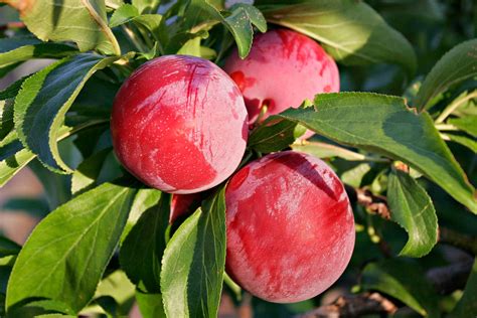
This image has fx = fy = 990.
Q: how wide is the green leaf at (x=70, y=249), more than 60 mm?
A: No.
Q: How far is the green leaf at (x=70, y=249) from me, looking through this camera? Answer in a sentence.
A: The camera is 357 mm from the green leaf at (x=70, y=249).
